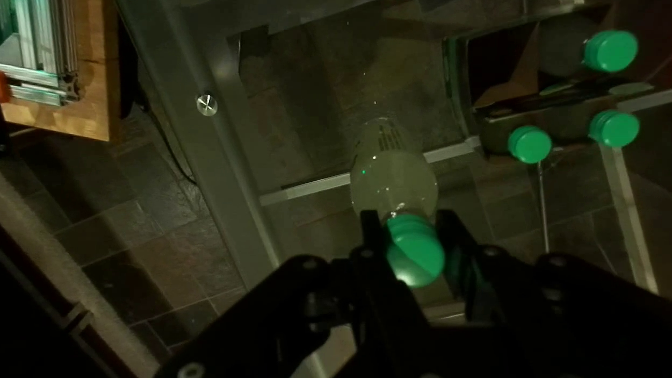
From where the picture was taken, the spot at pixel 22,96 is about 0.49 meters away.
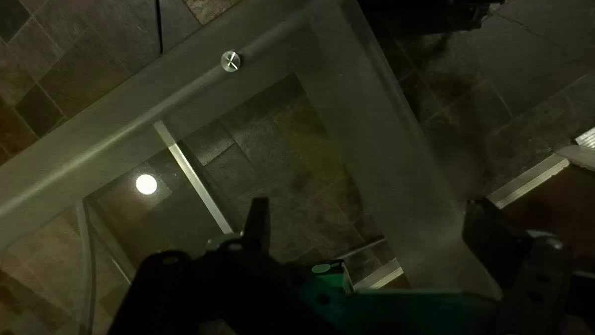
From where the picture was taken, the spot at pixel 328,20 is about 0.43 meters away.
